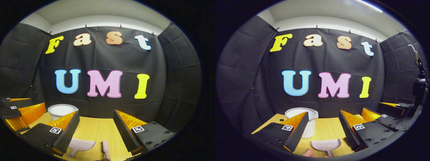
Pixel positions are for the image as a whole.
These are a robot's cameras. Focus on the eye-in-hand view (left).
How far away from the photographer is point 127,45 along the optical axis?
0.58 meters

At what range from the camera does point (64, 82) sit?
0.56 metres

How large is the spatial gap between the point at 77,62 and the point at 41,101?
2.248 feet

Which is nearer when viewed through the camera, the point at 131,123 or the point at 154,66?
the point at 131,123

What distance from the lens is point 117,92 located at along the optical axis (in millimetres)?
560

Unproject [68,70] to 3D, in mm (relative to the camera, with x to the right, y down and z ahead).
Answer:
(-336, -101, 559)

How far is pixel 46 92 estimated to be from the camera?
53.8cm

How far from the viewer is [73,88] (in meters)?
0.56

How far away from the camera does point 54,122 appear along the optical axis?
0.07 m

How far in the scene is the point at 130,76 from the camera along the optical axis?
1.850 feet

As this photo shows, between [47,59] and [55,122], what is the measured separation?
805 mm

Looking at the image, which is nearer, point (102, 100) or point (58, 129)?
point (58, 129)

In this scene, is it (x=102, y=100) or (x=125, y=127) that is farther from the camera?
(x=102, y=100)

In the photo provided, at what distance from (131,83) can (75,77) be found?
474 millimetres

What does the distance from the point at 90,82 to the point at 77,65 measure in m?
0.20

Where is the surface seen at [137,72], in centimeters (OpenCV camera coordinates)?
(25.1, -7.1, 56.7)

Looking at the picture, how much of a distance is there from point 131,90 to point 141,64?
0.928ft

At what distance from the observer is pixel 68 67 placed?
558mm

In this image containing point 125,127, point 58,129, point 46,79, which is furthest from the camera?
point 46,79

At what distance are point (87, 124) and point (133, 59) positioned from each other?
72.4cm

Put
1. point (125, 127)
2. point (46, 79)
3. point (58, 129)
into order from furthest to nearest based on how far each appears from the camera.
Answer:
point (46, 79), point (125, 127), point (58, 129)

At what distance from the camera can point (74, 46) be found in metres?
0.56

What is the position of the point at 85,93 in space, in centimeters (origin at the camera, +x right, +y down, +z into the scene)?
(-17.7, 12.3, 55.9)
